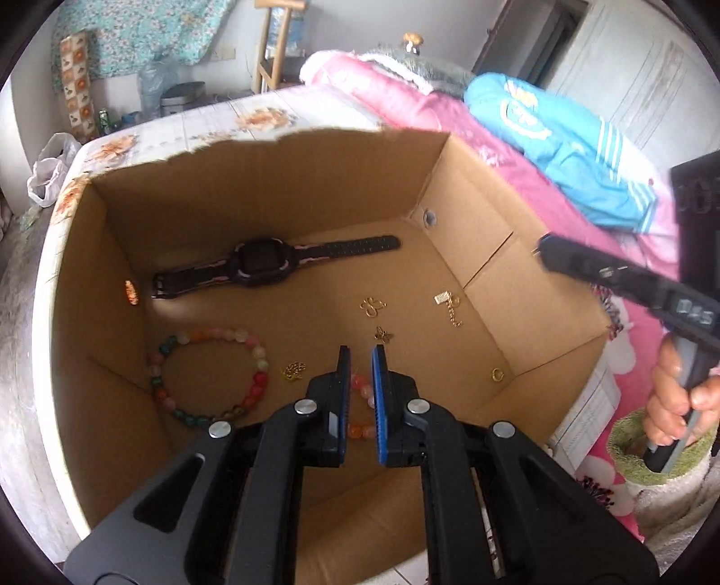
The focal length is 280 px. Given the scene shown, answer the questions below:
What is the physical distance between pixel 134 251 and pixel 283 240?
5.24 inches

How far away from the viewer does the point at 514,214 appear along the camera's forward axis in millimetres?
191

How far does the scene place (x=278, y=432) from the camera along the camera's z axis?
0.064 m

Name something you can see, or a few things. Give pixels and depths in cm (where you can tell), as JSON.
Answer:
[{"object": "ring", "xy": [496, 375]}, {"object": "silver tag", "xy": [443, 298], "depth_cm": 25.4}, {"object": "black watch", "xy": [263, 268], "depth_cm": 20.8}, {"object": "cardboard box", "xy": [477, 252], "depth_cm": 23.8}, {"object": "blue cloth", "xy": [563, 135], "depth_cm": 47.0}, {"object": "curly charm", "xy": [372, 307], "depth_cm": 22.9}]

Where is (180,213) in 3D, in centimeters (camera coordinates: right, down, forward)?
(-12.8, -5.2, 16.0)

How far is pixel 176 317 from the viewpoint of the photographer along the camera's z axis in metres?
0.179

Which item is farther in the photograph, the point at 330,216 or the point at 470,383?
the point at 330,216

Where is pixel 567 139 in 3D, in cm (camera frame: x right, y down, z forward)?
(50.2, -35.9, 46.4)

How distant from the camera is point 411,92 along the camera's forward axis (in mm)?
507

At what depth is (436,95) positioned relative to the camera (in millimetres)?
559

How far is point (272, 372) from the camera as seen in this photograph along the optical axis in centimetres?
18.1

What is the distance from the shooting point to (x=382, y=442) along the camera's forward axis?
0.068m

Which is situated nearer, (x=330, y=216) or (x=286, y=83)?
(x=330, y=216)

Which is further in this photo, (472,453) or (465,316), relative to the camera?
(465,316)

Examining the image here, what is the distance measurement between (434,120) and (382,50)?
40.2 cm

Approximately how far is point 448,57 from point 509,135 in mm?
2236

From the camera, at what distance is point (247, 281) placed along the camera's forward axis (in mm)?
202

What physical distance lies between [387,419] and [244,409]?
0.127 metres
